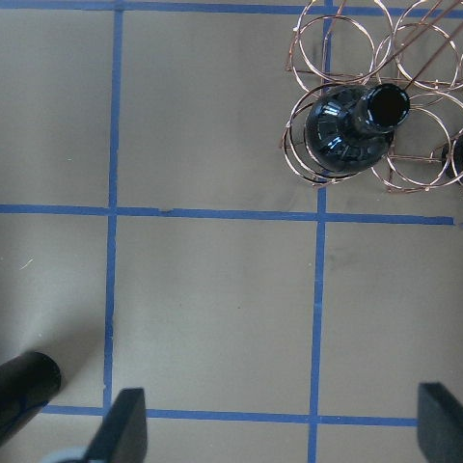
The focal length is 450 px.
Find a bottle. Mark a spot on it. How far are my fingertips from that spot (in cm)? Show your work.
Where the fingertips would meet: at (278, 396), depth ≈ 16.0 cm
Bottle: at (351, 122), depth ≈ 30.0 cm
Ahead = object depth - fingertip depth = 30.0 - 16.0 = 14.0 cm
Right of the fingertips ≈ 5.8 cm
Down from the fingertips ≈ -13.1 cm
Straight-line distance = √(ahead² + right² + down²) = √(14.0² + 5.8² + (-13.1)²) = 20.0 cm
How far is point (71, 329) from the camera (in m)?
0.528
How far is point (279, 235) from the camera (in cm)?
52.2
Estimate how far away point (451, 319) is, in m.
0.522
